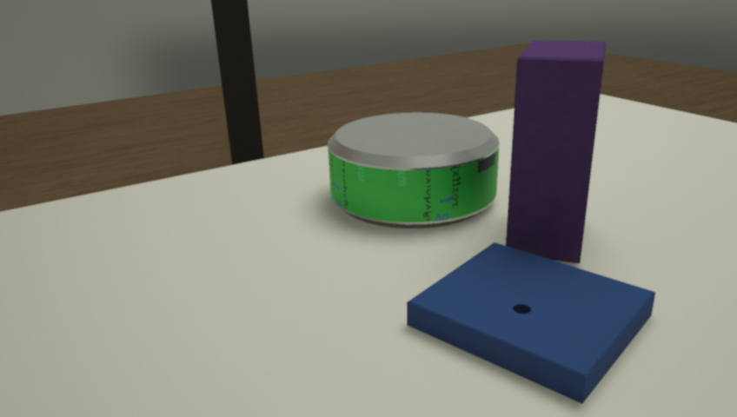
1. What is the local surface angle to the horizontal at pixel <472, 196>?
Around 90 degrees.
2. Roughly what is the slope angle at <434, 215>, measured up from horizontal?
Around 90 degrees.
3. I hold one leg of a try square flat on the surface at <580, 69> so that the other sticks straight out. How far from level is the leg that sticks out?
Around 0 degrees.
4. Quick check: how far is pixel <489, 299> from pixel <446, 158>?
Around 0.082 metres.
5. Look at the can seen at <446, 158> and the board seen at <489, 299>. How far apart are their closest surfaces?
Around 0.036 metres.
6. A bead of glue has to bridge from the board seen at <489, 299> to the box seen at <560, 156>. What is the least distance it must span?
Around 0.009 metres.
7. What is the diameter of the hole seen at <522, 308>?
Around 0.006 metres.
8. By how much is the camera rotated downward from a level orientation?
Around 23 degrees.
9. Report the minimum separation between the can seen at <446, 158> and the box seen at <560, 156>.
Around 0.013 metres.
